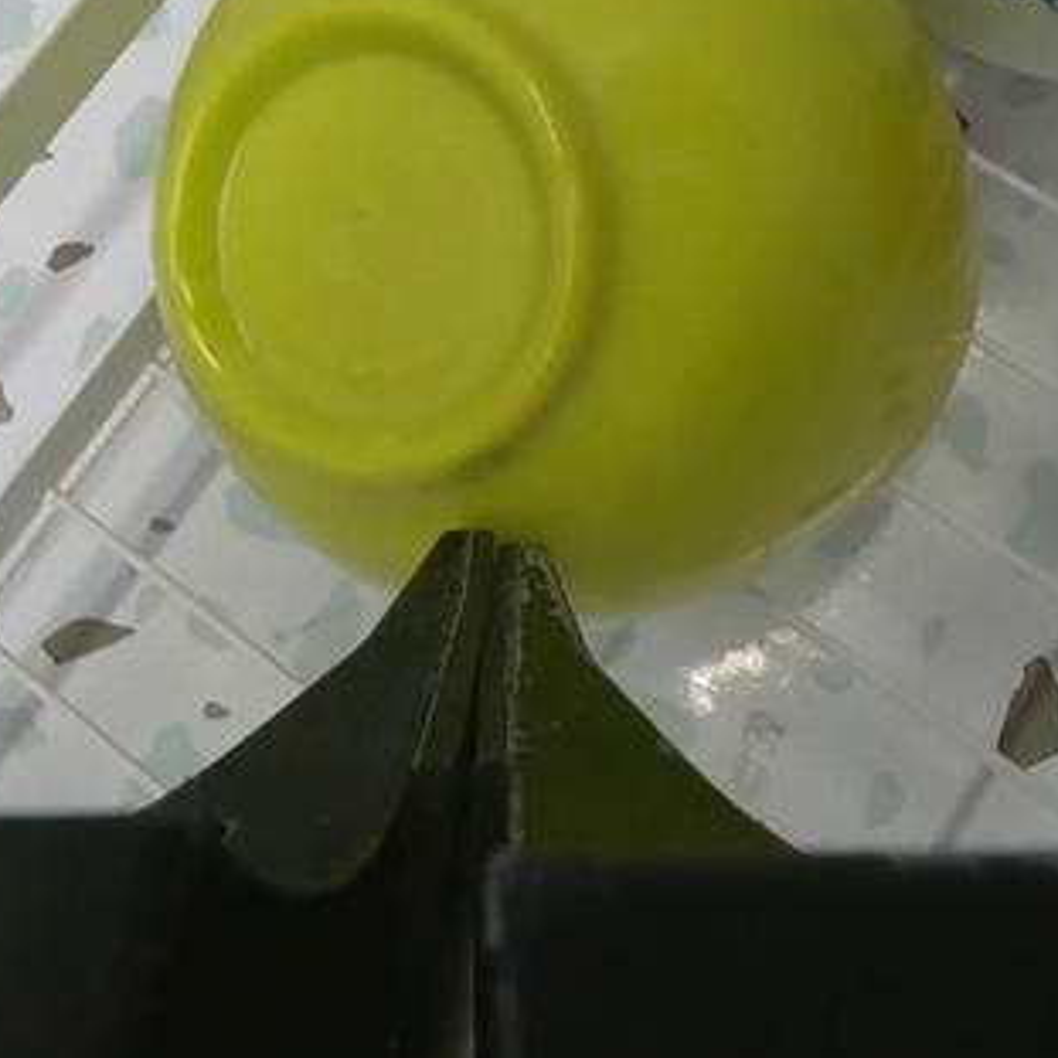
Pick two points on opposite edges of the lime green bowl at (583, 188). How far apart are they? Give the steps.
Real size ≈ 10.4 cm
Edges: (154, 216), (974, 216)
Size in pixels = 974 − 154 = 820 px
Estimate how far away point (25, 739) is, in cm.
25.6
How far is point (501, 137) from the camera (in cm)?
13.6
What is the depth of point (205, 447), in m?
0.267
